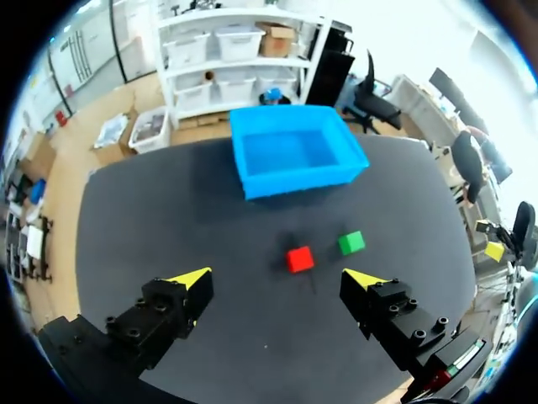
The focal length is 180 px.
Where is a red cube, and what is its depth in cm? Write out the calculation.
Position in the image: (300, 257)
Edge pixels: (287, 263), (312, 256)
Apparent size = sqrt((312 - 287)^2 + (263 - 256)^2) = 26 px
Actual size: about 3.8 cm
Distance = focal length * actual size / apparent size = 180 * 3.8 / 26 = 26.3 cm
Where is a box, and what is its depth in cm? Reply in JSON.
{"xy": [298, 181], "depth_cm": 28.8}
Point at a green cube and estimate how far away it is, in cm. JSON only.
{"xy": [351, 242], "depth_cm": 26.7}
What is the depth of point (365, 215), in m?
0.326
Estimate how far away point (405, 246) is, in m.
0.314
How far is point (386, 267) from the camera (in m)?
0.287
